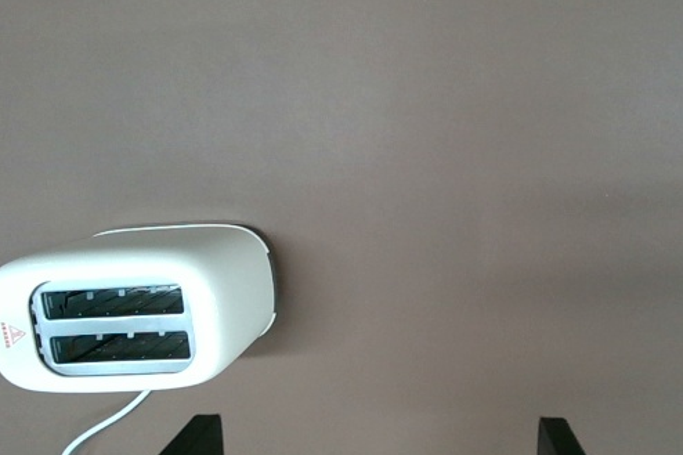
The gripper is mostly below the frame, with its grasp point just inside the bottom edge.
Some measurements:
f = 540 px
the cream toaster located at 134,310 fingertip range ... 15.6 inches
